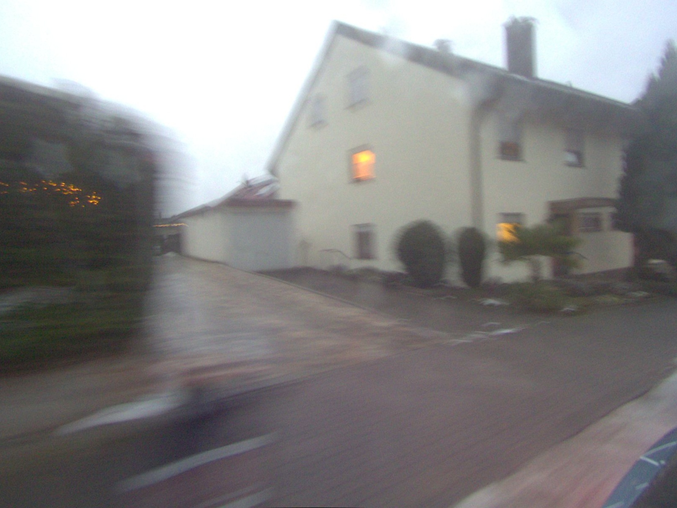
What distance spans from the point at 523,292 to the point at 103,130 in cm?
869

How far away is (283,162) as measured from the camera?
838 inches

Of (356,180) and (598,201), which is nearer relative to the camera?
(598,201)

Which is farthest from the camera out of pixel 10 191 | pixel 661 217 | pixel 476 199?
pixel 661 217

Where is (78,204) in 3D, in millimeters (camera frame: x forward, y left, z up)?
(3336, 2133, 391)

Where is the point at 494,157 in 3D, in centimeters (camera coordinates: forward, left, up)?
(1239, -451, 270)

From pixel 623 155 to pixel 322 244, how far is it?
12202 mm

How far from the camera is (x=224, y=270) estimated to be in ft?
42.9

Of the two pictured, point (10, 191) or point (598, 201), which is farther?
point (598, 201)

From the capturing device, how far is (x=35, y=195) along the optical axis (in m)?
2.95

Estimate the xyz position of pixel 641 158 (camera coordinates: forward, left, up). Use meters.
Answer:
(13.77, -9.54, 2.91)

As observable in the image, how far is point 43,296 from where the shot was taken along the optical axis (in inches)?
122

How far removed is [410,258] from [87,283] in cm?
839

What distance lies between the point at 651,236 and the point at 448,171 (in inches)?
284

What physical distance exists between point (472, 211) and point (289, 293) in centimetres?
587

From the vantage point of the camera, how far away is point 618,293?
34.7ft

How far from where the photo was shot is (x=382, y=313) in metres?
7.55

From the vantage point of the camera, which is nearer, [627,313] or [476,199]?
[627,313]

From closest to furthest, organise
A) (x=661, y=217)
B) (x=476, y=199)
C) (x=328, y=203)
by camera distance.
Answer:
(x=476, y=199) → (x=661, y=217) → (x=328, y=203)

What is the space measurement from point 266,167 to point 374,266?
11537 mm

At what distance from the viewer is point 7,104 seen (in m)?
2.72

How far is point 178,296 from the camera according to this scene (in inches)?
343

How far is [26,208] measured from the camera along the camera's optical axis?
2872mm
